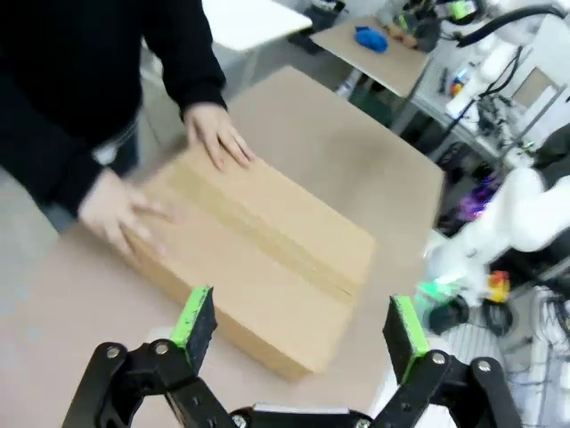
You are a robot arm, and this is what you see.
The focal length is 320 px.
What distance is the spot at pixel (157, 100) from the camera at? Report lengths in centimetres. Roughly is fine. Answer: 192 cm
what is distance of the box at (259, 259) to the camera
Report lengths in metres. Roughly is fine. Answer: 0.45 m
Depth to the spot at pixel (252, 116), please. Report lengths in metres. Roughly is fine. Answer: 0.77 m
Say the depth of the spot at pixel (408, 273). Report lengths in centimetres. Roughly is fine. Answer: 65 cm
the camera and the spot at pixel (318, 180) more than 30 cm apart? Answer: yes
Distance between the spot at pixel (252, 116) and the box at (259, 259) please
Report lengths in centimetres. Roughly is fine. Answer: 45 cm
